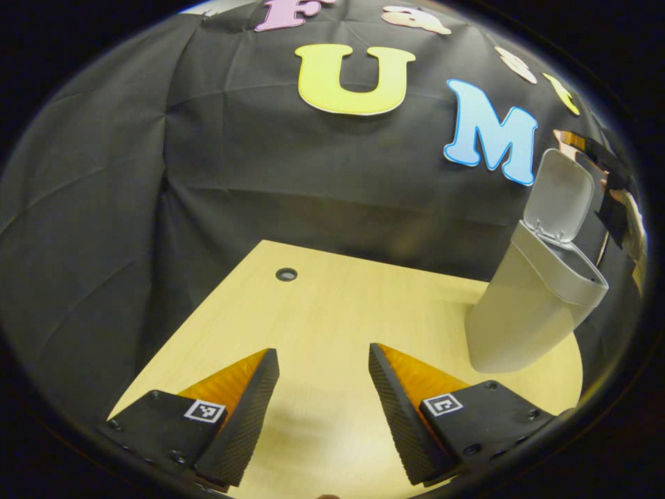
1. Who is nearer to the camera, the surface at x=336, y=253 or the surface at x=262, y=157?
surface at x=262, y=157
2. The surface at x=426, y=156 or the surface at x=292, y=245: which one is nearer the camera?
surface at x=426, y=156
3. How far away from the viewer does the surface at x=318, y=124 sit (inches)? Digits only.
18.2
